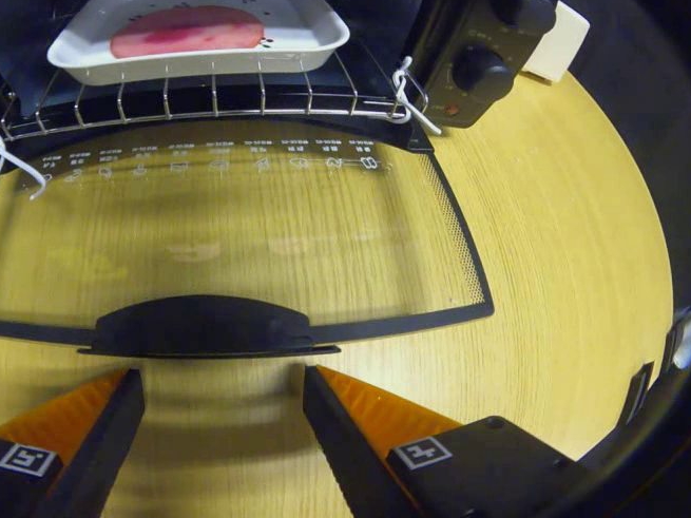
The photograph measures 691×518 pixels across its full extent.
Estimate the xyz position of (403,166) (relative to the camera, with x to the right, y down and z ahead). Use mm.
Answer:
(45, -73, 240)

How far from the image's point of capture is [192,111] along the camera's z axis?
160mm

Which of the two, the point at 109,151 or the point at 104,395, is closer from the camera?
the point at 104,395

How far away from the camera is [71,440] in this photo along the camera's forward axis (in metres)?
0.068

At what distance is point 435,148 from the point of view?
0.845ft

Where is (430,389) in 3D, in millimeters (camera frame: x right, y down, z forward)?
(59, 91, 198)

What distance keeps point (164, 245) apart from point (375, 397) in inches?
5.60

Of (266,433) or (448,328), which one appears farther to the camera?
(448,328)

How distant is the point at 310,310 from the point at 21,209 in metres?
0.202

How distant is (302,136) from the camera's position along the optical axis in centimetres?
22.2

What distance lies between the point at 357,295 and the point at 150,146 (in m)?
0.171

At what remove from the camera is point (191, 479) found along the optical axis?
0.139 meters

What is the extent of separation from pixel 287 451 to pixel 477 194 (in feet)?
0.763

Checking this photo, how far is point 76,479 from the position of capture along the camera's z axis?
0.051 meters

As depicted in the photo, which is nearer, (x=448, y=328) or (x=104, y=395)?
(x=104, y=395)

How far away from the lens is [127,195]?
17.4cm

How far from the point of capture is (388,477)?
76 mm
